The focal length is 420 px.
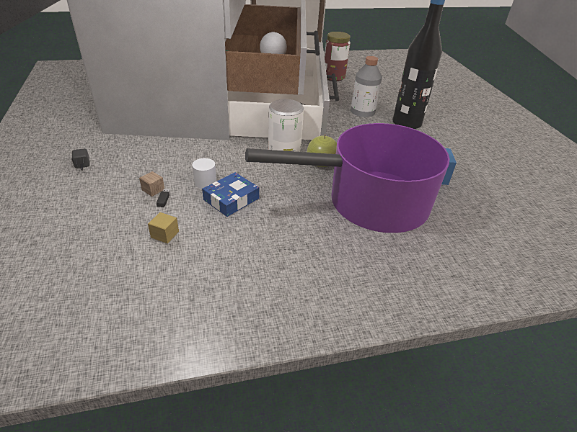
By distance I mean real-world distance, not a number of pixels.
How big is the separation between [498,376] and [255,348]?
1281mm

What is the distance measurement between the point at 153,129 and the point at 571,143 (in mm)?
1016

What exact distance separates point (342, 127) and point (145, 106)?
0.470 m

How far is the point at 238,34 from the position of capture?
1.201 m

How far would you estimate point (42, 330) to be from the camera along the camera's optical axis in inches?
22.43

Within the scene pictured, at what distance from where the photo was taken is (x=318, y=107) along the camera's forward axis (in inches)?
36.75

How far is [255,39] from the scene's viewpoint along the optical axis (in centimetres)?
117.9

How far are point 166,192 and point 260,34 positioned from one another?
63.9cm

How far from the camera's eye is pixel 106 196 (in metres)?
0.797

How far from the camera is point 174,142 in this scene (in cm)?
96.1

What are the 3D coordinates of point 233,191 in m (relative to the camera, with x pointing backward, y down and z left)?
(-0.780, -0.045, 0.102)

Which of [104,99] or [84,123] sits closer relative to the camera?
[104,99]

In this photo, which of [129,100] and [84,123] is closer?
[129,100]

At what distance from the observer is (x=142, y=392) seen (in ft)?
1.706

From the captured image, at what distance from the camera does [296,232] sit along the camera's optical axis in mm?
745

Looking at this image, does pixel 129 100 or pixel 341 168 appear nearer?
pixel 341 168

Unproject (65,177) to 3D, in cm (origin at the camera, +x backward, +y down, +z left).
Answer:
(-83.8, -7.7, 44.5)
